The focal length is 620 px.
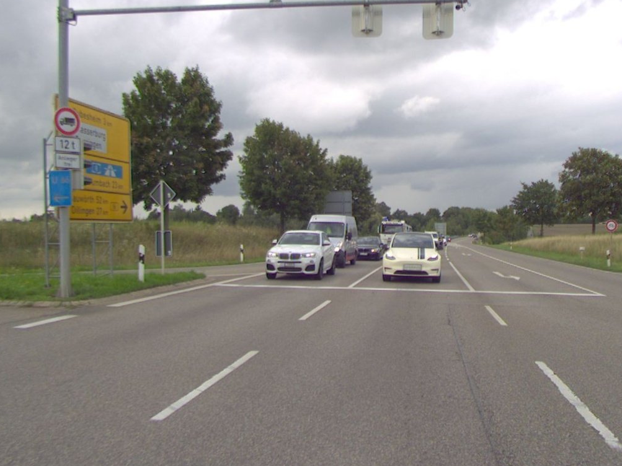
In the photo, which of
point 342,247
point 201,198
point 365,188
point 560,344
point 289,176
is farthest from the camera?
point 365,188

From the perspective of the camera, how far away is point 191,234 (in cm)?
4210

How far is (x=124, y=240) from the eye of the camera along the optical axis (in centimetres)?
3517

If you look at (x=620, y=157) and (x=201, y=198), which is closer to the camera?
(x=201, y=198)

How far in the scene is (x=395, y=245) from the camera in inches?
867

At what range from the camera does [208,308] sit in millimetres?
11965

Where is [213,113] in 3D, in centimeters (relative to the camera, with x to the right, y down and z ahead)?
(-615, -733, 3989)

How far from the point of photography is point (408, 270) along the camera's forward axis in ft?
64.3

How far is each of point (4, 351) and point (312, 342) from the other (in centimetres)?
374

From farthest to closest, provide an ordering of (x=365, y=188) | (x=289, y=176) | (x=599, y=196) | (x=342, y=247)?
(x=365, y=188) > (x=599, y=196) > (x=289, y=176) > (x=342, y=247)

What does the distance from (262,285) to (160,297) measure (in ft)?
13.2

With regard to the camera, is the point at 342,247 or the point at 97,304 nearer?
the point at 97,304

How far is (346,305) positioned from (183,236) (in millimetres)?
30134

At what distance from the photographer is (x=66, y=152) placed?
1365 centimetres

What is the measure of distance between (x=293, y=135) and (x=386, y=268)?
36529mm

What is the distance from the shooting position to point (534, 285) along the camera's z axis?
17811mm

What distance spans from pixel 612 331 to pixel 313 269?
11.5m

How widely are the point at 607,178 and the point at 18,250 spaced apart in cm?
5497

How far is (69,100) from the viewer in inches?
578

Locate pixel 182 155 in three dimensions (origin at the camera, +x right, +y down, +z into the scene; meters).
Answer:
(-7.35, -4.34, 36.30)

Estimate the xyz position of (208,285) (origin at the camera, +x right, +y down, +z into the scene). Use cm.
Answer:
(-277, 140, 1708)

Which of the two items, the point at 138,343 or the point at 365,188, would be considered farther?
the point at 365,188

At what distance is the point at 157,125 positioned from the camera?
37.1 m
